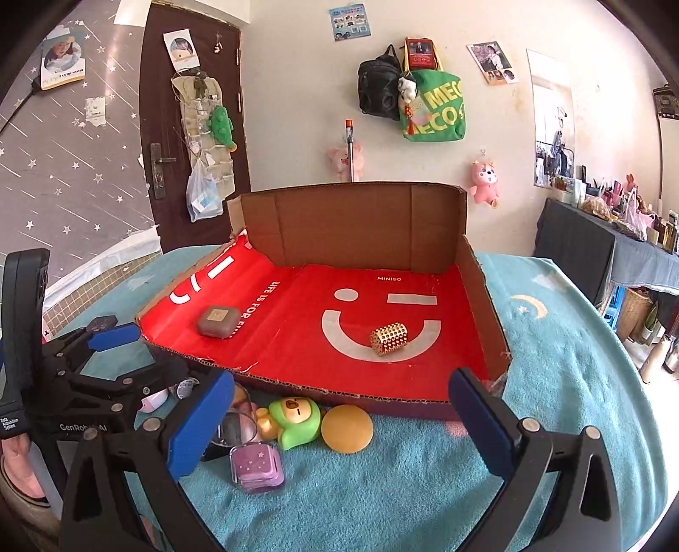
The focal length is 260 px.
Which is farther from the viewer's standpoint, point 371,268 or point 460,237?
point 371,268

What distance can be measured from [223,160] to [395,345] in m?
1.43

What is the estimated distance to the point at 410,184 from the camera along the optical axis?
1.071 ft

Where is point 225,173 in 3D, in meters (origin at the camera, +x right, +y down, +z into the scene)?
(-0.648, -0.691, 1.250)

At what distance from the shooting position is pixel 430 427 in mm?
177

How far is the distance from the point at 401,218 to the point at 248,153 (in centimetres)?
152.1

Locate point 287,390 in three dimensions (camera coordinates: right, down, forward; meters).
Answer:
(-0.040, 0.072, 0.185)

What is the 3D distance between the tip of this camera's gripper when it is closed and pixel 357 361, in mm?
121

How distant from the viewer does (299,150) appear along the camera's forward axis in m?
1.36

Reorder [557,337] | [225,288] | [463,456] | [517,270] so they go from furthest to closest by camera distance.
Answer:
[517,270], [225,288], [557,337], [463,456]

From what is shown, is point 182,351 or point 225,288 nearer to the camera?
point 182,351

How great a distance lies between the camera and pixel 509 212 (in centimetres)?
121.7

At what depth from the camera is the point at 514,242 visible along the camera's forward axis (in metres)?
1.28

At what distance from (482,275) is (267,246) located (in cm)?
35.2

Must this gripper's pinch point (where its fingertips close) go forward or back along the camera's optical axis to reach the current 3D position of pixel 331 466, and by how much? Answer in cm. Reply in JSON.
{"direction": "forward", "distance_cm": 2.8}

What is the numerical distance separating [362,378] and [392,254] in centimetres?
22.1

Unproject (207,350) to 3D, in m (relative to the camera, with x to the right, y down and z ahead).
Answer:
(-0.154, 0.064, 0.269)

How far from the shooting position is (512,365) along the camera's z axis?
21.6 cm

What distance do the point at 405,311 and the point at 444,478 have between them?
20.7 cm

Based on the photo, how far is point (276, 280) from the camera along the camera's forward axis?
1.356ft

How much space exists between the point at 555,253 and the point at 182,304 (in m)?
1.56

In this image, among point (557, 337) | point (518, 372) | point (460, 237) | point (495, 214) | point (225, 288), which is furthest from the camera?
point (495, 214)

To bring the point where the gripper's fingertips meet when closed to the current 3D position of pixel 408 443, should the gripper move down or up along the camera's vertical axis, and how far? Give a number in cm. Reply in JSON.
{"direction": "down", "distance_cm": 7.5}

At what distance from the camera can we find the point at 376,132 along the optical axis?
47.45 inches

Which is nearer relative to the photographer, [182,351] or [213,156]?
[182,351]

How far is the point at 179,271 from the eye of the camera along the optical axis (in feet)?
1.65

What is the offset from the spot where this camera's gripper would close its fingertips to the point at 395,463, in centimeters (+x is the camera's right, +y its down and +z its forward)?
(3.9, 8.4, 2.6)
